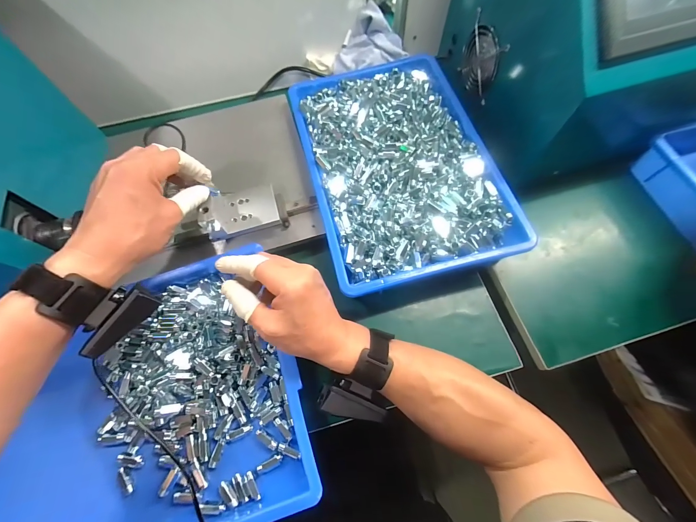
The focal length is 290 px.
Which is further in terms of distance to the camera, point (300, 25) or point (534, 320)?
point (300, 25)

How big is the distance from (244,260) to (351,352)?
0.14 meters

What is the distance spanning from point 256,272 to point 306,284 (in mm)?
48

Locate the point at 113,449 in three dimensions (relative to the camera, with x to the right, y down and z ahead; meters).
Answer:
(-0.263, 0.211, 0.329)

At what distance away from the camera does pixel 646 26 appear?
0.28 meters

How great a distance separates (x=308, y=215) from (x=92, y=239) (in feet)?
0.79

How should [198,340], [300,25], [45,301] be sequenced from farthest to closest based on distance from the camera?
1. [300,25]
2. [198,340]
3. [45,301]

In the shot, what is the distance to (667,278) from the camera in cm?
36.8

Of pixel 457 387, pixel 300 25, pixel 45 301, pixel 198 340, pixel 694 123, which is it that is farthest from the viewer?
pixel 300 25

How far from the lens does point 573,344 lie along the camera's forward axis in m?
0.36

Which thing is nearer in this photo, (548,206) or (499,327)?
(499,327)

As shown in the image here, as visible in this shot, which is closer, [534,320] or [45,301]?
[45,301]

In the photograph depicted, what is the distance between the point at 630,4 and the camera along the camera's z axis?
10.87 inches

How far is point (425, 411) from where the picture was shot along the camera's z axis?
0.988ft

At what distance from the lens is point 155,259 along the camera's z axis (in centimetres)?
41.4

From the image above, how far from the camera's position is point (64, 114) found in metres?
0.43

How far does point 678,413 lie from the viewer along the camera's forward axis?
1.769ft

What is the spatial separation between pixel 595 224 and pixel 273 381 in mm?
496

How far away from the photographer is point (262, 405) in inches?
13.46

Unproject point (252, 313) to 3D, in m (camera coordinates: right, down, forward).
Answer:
(-0.090, 0.049, 0.277)

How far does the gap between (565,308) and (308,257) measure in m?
0.35

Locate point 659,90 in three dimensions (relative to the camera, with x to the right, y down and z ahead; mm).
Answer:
(468, -257, 441)

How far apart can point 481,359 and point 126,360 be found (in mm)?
431
